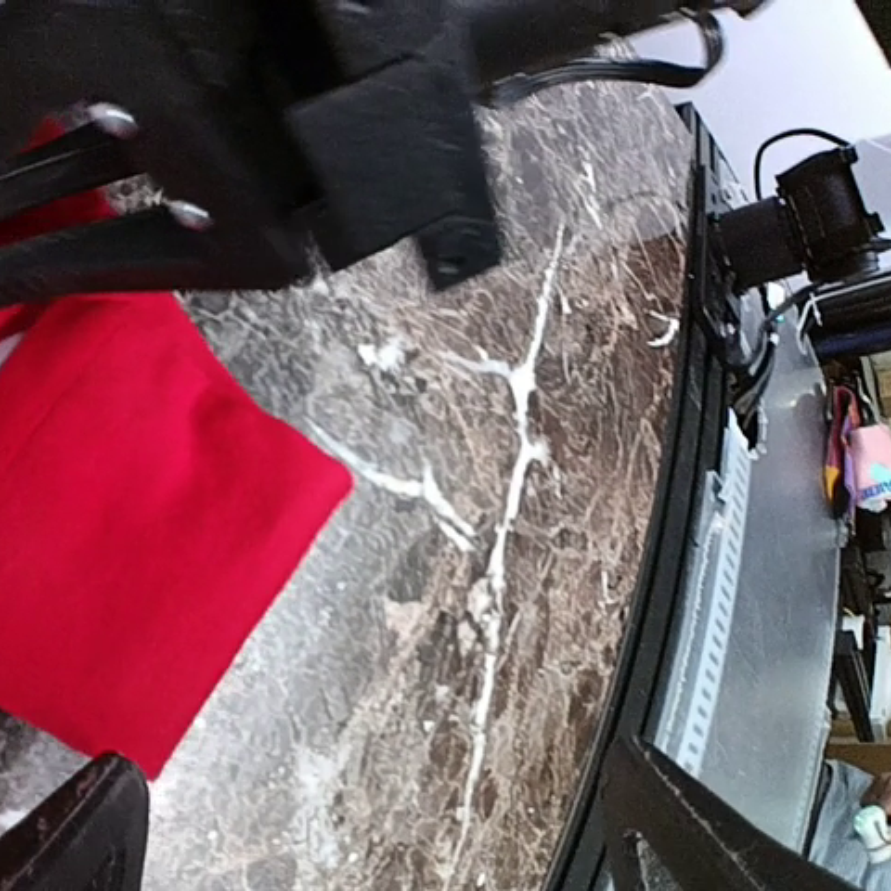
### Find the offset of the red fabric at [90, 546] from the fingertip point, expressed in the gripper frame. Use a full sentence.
Reaching the red fabric at [90, 546] means the fingers travel 5.4 cm left, 2.1 cm up and 3.4 cm forward.

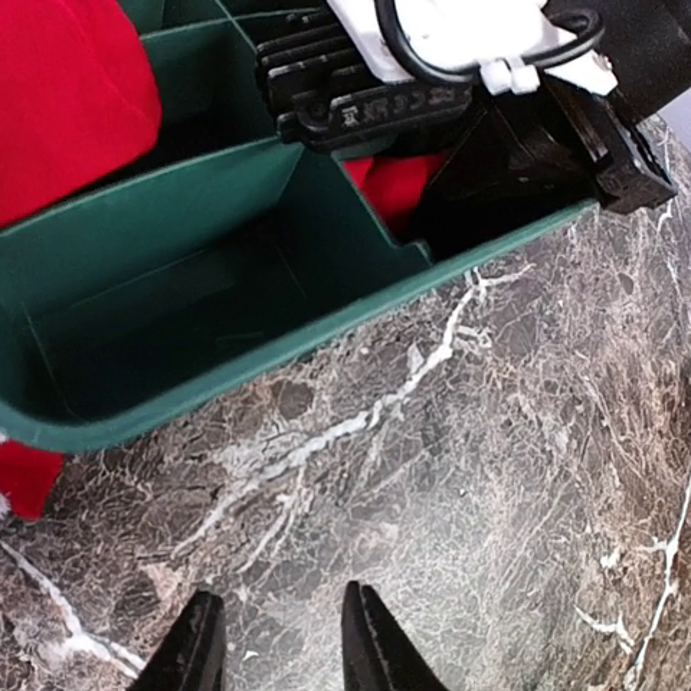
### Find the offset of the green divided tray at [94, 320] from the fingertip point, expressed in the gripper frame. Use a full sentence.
Reaching the green divided tray means the fingers travel 7.1 cm left, 2.0 cm up and 10.8 cm forward.

